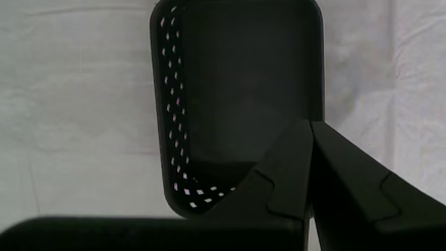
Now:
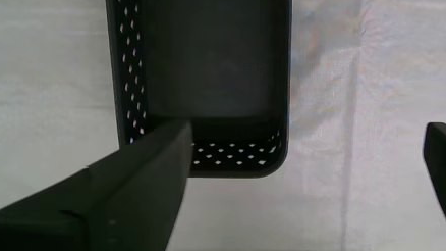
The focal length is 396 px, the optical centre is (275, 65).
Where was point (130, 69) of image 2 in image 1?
[174, 118]
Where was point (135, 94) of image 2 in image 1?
[179, 141]
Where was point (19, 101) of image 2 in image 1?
[75, 148]
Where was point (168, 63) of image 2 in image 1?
[209, 110]
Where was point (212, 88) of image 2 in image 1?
[251, 133]
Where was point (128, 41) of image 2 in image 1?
[172, 91]
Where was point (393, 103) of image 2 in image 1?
[432, 146]
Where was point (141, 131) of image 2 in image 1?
[184, 176]
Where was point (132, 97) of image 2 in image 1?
[176, 144]
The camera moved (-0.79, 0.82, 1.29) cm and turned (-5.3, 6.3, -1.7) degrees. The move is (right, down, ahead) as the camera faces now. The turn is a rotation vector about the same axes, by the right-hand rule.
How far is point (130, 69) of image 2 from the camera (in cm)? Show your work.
In image 1: (174, 118)
Lens distortion: small
Without the rotation = (174, 118) rotated by (5.3, -6.3, 1.7) degrees = (126, 78)
Shift in y = 78 - 69 = 9 px, too small to triangulate
Depth by eye ~ 32.9 cm
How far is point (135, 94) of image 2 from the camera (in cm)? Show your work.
In image 1: (179, 141)
Lens distortion: small
Without the rotation = (179, 141) rotated by (5.3, -6.3, 1.7) degrees = (131, 102)
Shift in y = 102 - 94 = 8 px, too small to triangulate
Depth by eye ~ 33.9 cm
